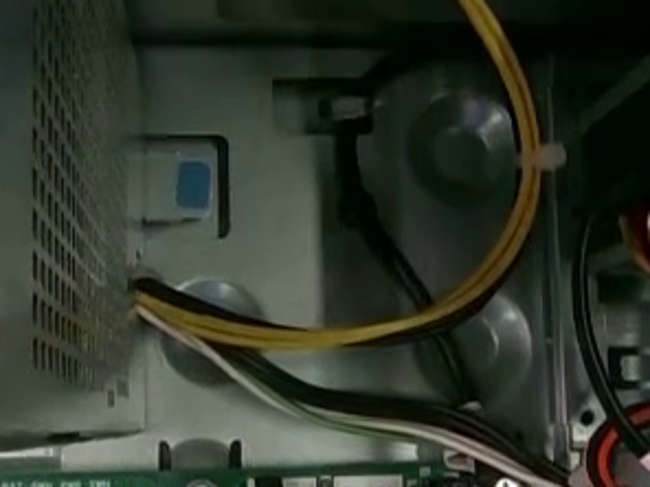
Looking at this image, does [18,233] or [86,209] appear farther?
[86,209]

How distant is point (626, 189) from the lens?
0.18m

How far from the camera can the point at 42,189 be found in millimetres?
91

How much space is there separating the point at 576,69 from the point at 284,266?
0.09 metres

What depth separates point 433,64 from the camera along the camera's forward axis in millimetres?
237

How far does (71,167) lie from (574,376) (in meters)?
0.15

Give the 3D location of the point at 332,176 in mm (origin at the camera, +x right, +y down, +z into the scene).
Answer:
(2, -17, 229)

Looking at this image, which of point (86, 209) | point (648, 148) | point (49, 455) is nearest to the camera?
point (86, 209)

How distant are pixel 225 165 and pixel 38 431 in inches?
5.86

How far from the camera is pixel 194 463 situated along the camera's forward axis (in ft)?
0.68

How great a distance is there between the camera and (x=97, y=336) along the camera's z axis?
13.1 cm

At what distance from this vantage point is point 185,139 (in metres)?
0.23

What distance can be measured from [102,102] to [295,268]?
0.09 meters

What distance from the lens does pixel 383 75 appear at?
23.4 centimetres

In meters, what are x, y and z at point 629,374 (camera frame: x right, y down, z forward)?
(0.076, 0.033, 0.221)

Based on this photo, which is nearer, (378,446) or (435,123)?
(378,446)

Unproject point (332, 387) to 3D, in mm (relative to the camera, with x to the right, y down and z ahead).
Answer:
(2, 36, 215)

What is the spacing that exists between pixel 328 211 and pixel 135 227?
54mm

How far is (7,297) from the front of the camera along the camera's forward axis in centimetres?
7.2

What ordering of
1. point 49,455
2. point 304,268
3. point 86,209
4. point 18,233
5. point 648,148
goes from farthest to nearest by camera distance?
point 304,268 → point 49,455 → point 648,148 → point 86,209 → point 18,233

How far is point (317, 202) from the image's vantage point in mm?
227

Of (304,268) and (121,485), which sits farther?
(304,268)
